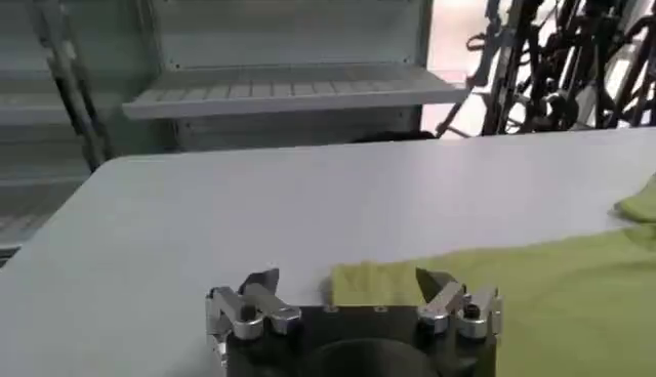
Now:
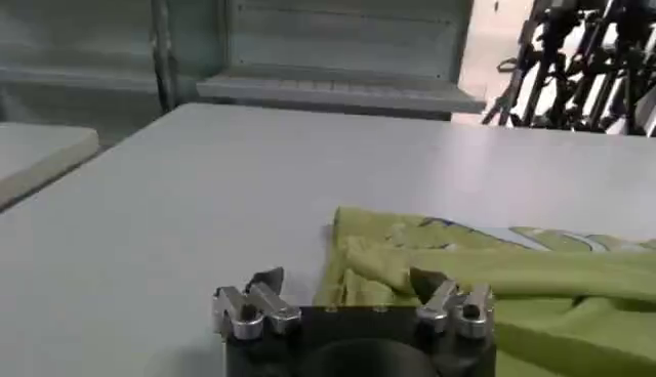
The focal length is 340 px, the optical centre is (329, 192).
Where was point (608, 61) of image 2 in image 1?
[578, 30]
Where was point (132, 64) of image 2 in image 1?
[31, 82]
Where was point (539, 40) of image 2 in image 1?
[507, 13]
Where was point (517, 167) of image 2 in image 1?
[597, 214]
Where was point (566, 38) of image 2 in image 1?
[538, 9]
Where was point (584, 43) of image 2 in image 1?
[564, 13]
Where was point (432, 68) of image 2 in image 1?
[397, 51]
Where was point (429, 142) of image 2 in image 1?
[465, 183]
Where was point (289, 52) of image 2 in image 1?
[233, 49]
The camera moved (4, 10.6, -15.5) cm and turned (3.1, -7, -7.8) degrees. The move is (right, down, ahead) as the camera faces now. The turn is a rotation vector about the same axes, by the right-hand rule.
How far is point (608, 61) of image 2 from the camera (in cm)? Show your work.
In image 1: (578, 30)
Lens distortion: small
Corrected for the turn = (578, 30) rotated by (-3.1, 7, 7.8) degrees = (663, 77)
Disparity in x = 663 − 608 = 55 px
Pixels from centre = 663 − 329 = 334 px
Depth = (focal length × move right − pixels from centre × move ahead) / disparity = (340 × 4 − 334 × (-15.5)) / 55 = (1360 − (-5177)) / 55 = 6537 / 55 = 118.9 cm
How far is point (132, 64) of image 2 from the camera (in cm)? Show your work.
In image 1: (31, 82)
Lens distortion: small
Corrected for the turn = (31, 82) rotated by (-3.1, 7, 7.8) degrees = (116, 78)
Disparity in x = 116 − 132 = -16 px
Pixels from centre = 116 − 329 = -213 px
Depth = (focal length × move right − pixels from centre × move ahead) / disparity = (340 × 4 − (-213) × (-15.5)) / (-16) = (1360 − 3301.5) / (-16) = -1941.5 / (-16) = 121.3 cm
